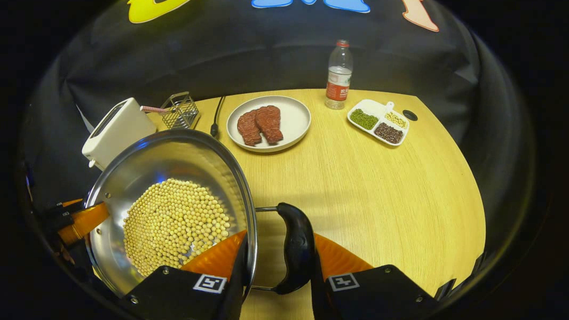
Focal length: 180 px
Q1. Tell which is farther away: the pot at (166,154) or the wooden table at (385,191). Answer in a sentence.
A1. Comparing how far the pot at (166,154) and the wooden table at (385,191) are from the camera, the farther is the wooden table.

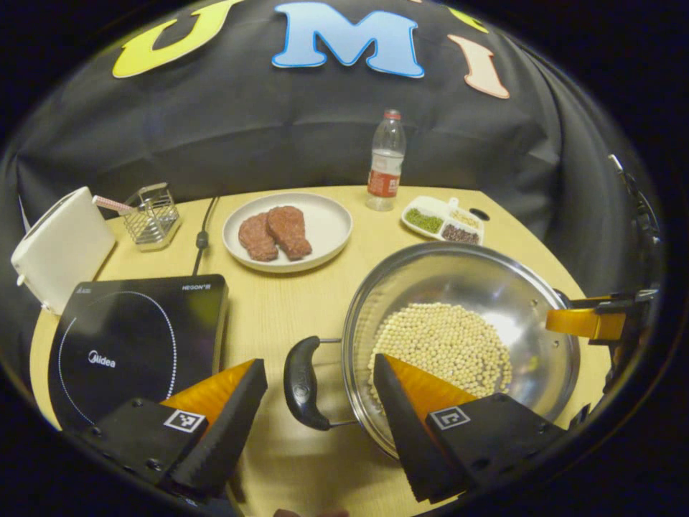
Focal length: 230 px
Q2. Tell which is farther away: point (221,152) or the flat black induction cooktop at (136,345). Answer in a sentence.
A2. Comparing how far point (221,152) and the flat black induction cooktop at (136,345) are from the camera, the farther is point (221,152).

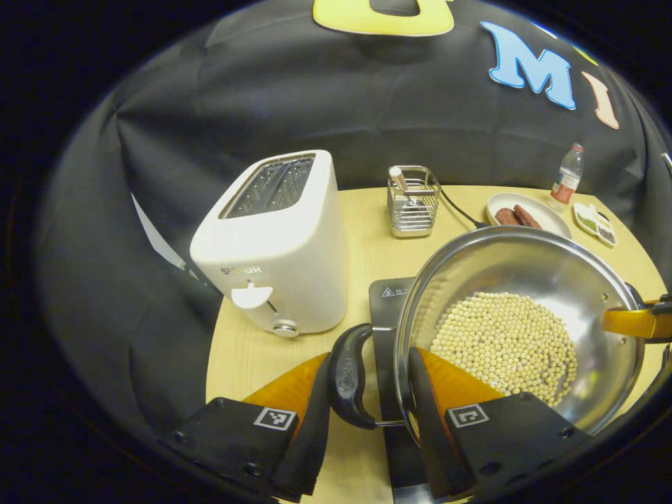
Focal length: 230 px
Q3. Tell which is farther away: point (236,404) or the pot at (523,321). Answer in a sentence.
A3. Comparing how far point (236,404) and the pot at (523,321) are from the camera, the farther is the pot at (523,321).

